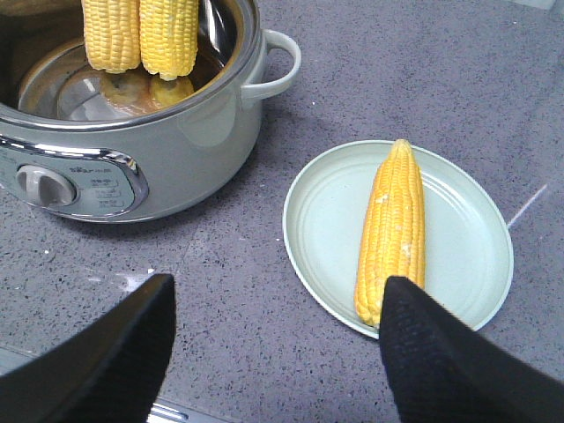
true distance the surface at (494, 251) to the tabletop at (256, 291) = 0.207m.
estimated depth of the tabletop at (256, 291) = 0.368m.
which nearer the surface at (476, 158) or the surface at (494, 251) = The surface at (494, 251).
the surface at (215, 115) range from camera = 0.318m.
the surface at (326, 285) depth = 0.365m.
which farther the surface at (198, 213) or the surface at (430, 382) = The surface at (198, 213).
the surface at (183, 210) distance to camera = 0.405m.
